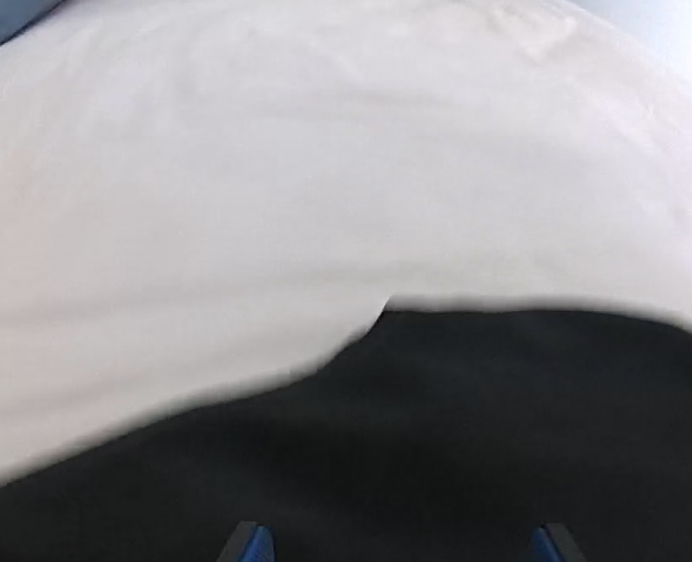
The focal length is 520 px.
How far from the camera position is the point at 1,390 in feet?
0.685

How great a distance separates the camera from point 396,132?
14.94 inches

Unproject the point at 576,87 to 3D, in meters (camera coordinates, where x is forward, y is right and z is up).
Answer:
(0.496, 0.236, 0.220)

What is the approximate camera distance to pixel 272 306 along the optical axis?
251mm

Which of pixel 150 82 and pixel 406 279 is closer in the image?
pixel 406 279

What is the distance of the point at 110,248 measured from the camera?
0.280 meters

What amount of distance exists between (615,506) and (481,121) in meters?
0.332

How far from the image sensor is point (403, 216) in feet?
1.005

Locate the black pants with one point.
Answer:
(483, 453)

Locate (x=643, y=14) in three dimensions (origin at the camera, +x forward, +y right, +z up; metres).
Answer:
(1.449, 0.981, 1.009)

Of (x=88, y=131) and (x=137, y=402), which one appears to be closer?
(x=137, y=402)

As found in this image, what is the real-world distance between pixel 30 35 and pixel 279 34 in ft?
1.434

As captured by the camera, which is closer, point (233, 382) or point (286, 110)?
point (233, 382)

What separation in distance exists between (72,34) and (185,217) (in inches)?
20.69

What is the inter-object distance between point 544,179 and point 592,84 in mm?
256

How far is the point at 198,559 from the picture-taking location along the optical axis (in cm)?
12.9

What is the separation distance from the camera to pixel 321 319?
0.246 m

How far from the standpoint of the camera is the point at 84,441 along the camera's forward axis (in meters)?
0.193
